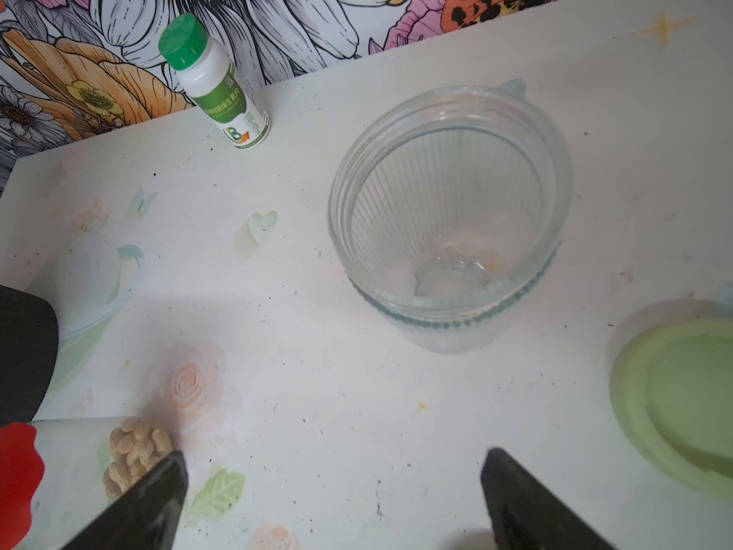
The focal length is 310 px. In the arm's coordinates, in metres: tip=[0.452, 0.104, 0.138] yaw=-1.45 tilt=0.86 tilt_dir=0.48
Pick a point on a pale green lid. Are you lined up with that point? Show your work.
Pale green lid: pixel (697, 373)
Where the gripper would land, going straight down: (408, 428)
Offset right in the image ≈ 0.153 m
Offset up in the image ≈ 0.030 m
Image right, in the arm's axes = (cos(yaw), sin(yaw)) = (cos(-1.45), sin(-1.45)) = (0.121, -0.993)
Image up, in the arm's axes = (-sin(yaw), cos(yaw)) = (0.993, 0.121)
Move = offset right × image right + offset up × image up = 0.153 × (0.121, -0.993) + 0.030 × (0.993, 0.121) = (0.048, -0.148) m
Target = tip + move = (0.452, 0.104) + (0.048, -0.148) = (0.500, -0.044) m
Distance to move = √(0.048² + (-0.148)²) = 0.156 m
Lined up (within 0.02 m)? 0.156 ≥ 0.02, so no
